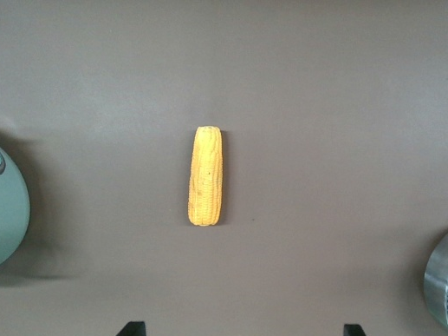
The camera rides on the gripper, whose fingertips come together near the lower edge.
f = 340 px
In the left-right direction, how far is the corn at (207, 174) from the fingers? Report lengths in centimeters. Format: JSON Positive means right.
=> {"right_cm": -8.0}
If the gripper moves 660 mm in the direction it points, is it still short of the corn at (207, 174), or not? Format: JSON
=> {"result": false}
